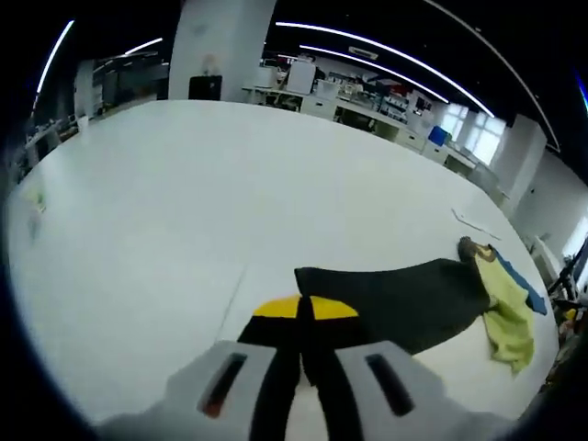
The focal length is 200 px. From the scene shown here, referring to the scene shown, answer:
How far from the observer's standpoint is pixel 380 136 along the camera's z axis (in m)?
2.503

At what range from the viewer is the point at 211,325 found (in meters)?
0.133

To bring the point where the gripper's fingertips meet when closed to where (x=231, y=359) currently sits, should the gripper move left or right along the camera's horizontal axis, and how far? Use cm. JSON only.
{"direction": "left", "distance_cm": 2.2}

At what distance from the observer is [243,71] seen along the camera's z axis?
78.20 inches

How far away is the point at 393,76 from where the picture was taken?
4.664 m

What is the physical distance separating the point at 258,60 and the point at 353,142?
108.65 inches

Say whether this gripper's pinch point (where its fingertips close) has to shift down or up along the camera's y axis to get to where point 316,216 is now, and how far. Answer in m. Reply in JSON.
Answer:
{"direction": "up", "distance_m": 0.049}

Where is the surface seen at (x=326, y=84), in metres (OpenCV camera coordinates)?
(0.275, -1.499, 1.851)

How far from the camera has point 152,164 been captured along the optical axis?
0.966 feet

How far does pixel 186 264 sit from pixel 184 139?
1.289 ft

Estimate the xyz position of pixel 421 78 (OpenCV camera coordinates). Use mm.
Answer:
(3818, -4404, 4163)

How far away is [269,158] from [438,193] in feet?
1.661

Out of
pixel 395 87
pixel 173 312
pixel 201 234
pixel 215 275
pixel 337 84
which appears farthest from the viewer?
pixel 395 87

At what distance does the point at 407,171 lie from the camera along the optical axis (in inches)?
21.82

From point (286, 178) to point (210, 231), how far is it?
6.81 inches

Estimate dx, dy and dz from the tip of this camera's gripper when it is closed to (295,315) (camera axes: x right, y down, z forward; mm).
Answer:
(-1, 0, -37)

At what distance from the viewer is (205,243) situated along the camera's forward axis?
198 millimetres

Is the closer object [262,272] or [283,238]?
[262,272]

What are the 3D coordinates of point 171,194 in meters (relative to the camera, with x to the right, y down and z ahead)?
(-0.200, -0.032, 0.245)

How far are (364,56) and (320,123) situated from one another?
6.146 m

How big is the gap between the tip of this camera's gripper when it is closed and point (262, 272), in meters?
0.076

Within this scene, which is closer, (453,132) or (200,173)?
(200,173)

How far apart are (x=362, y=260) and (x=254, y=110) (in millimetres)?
815

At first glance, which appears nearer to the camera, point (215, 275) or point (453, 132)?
point (215, 275)

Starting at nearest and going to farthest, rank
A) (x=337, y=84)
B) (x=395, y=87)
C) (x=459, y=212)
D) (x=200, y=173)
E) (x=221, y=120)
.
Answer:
(x=200, y=173), (x=459, y=212), (x=221, y=120), (x=337, y=84), (x=395, y=87)

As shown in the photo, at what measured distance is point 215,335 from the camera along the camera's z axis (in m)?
0.128

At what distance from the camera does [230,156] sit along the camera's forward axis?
1.208ft
